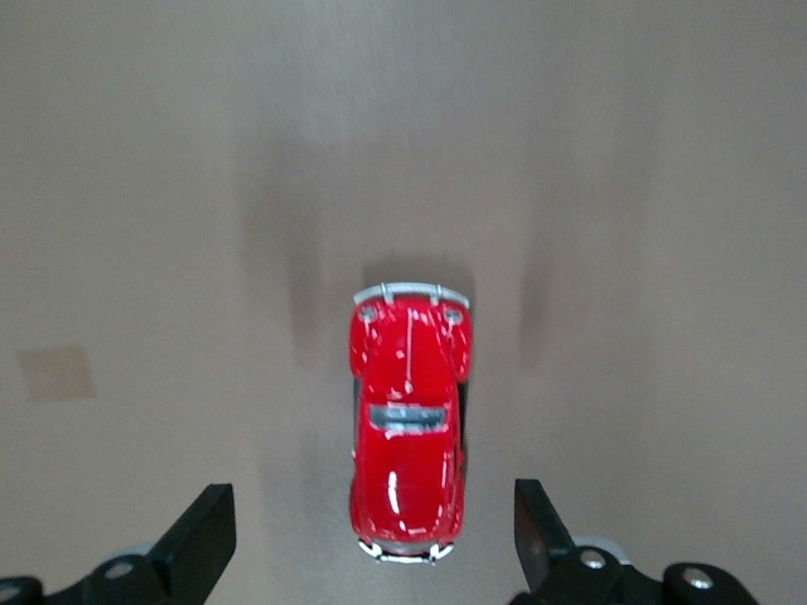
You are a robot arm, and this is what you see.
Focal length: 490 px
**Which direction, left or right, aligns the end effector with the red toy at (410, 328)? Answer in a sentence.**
To reach the red toy, the hand has to go right.

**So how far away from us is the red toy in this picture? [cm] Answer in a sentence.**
The distance between the lens and the red toy is 17.1 cm.

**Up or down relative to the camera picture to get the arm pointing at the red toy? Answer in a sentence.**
From the wrist cam's viewpoint, getting the tool on the red toy means going up.

